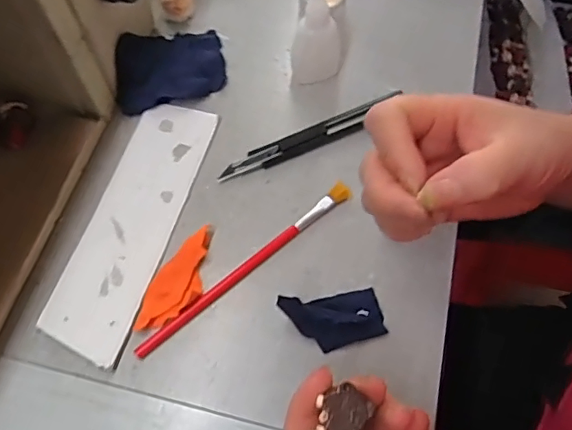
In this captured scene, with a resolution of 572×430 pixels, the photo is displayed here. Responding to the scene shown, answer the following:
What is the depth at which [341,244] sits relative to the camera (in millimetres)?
336

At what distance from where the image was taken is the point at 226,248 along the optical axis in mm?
336

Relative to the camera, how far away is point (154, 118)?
14.95 inches

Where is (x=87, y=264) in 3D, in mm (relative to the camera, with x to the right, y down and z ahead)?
(-126, 31, 329)

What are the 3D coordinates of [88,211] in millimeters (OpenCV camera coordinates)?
(-133, -2, 349)

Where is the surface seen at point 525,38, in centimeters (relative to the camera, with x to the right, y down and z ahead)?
(32.8, -24.2, 71.2)

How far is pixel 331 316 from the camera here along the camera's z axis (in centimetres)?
29.6

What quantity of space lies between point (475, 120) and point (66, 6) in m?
0.24

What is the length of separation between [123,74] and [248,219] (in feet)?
0.48

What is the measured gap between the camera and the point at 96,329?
30.7 centimetres

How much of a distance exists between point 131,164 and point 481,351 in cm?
47.6

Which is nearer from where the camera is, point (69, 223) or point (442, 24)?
point (69, 223)

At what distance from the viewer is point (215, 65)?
1.307 feet

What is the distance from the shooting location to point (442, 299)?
319mm

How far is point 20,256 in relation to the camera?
0.33 meters

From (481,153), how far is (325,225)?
0.12 metres

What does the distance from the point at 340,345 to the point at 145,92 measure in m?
0.23

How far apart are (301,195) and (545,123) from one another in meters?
0.15

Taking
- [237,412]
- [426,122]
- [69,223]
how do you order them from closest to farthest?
[426,122], [237,412], [69,223]

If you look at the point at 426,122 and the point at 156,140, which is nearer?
the point at 426,122

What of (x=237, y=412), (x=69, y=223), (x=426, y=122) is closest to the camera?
(x=426, y=122)

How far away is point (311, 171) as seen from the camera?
35.8 cm

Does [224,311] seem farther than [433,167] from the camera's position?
Yes
